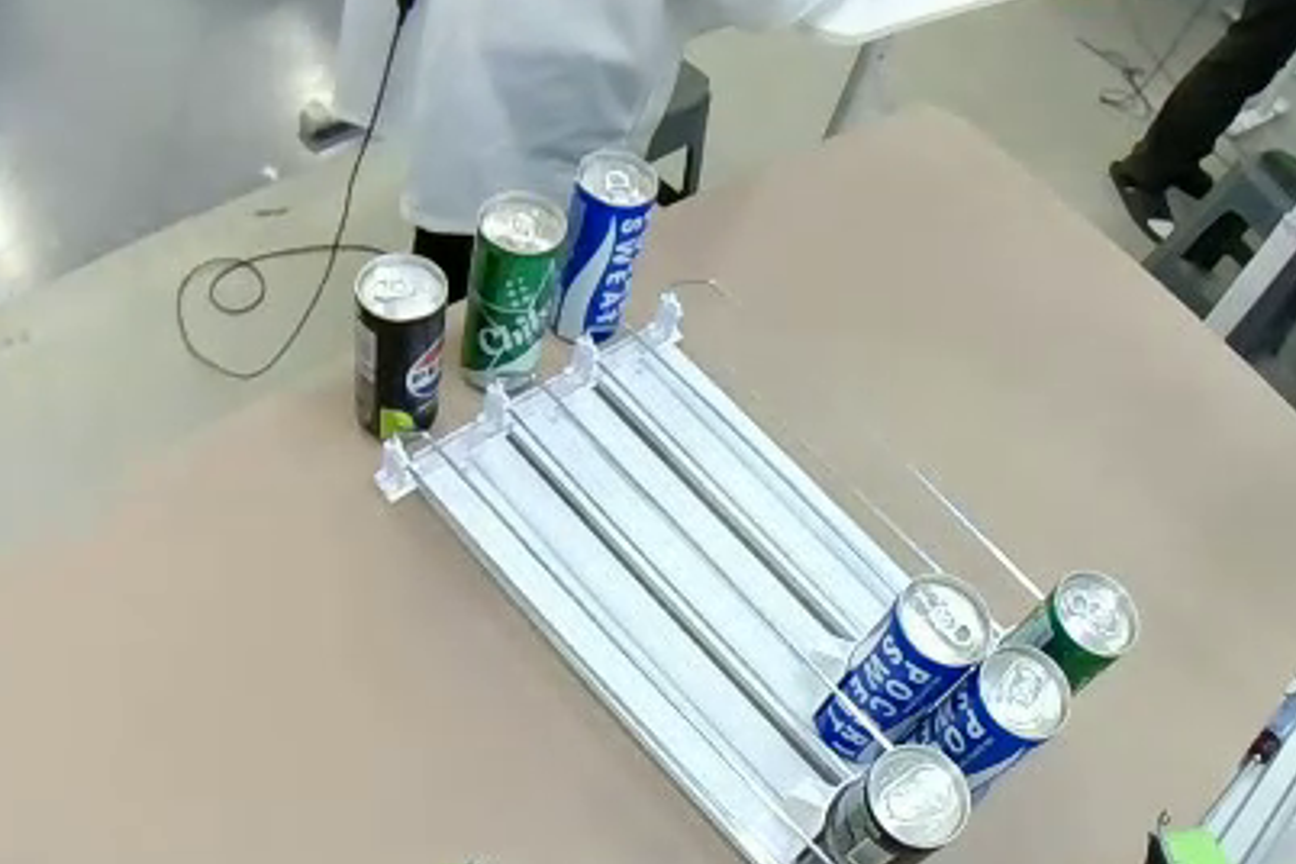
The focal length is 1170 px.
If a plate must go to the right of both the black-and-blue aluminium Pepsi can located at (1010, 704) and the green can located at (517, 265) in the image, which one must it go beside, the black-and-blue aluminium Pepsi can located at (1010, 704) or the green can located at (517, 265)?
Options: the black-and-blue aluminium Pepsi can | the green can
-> the black-and-blue aluminium Pepsi can
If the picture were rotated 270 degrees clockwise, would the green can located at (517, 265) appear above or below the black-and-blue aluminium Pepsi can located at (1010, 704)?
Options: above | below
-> below
